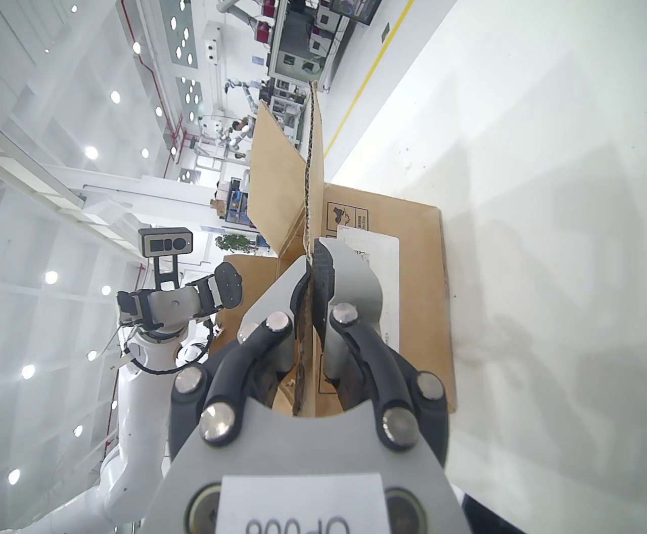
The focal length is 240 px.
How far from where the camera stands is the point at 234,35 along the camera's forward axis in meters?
4.77

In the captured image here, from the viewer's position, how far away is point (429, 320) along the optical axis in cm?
24.8

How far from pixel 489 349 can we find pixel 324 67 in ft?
13.78

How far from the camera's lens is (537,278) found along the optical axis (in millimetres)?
183

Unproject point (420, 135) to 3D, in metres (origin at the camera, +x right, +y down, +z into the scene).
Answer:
(0.157, -0.181, 0.358)

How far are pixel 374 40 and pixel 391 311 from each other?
9.419ft

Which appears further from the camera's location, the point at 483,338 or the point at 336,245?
the point at 483,338

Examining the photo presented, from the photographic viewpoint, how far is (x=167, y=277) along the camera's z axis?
35.6 centimetres

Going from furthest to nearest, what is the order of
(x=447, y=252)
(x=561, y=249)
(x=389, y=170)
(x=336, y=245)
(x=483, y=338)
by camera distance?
(x=389, y=170) > (x=447, y=252) > (x=483, y=338) > (x=561, y=249) > (x=336, y=245)

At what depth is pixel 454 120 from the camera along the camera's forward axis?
0.964 feet

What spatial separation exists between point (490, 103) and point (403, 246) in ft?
0.59

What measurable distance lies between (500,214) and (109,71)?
6.55m

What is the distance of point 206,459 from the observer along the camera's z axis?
0.05 m

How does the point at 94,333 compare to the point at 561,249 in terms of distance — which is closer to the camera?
the point at 561,249

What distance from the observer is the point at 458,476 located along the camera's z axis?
0.21 metres

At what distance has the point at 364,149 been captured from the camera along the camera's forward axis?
548 mm

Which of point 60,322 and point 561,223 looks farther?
point 60,322

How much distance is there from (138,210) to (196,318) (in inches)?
262.98

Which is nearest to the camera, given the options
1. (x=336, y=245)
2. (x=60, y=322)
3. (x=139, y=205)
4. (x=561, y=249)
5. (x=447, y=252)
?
(x=336, y=245)

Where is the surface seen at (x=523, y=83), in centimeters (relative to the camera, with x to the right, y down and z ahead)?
(19.7, -16.2, 20.8)

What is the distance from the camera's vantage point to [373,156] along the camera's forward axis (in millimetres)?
500

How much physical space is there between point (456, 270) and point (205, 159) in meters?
7.34

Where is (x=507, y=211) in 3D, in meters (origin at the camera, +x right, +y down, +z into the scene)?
(0.177, -0.041, 0.216)
